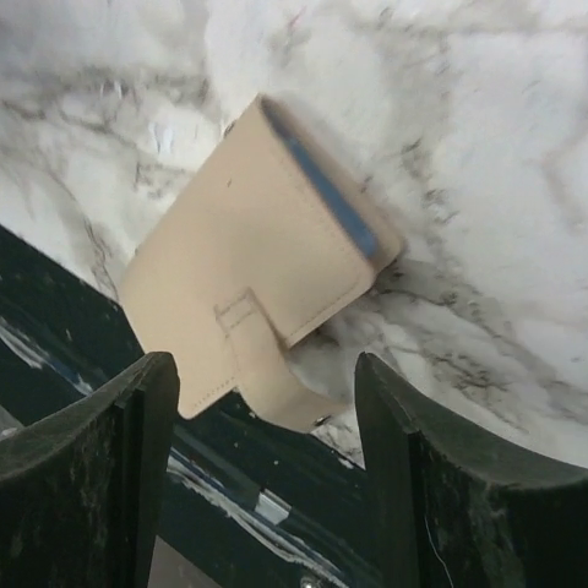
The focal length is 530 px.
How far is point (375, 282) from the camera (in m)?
0.196
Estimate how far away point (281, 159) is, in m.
0.182
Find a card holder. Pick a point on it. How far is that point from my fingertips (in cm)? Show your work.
Where the fingertips would meet: at (263, 364), depth ≈ 14.9 cm
Card holder: at (248, 268), depth ≈ 19.4 cm
Ahead = object depth - fingertip depth = 19.4 - 14.9 = 4.5 cm
Right of the fingertips ≈ -0.7 cm
Down from the fingertips ≈ -2.9 cm
Straight-line distance = sqrt(ahead^2 + right^2 + down^2) = sqrt(4.5^2 + (-0.7)^2 + (-2.9)^2) = 5.4 cm
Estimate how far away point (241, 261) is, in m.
0.195
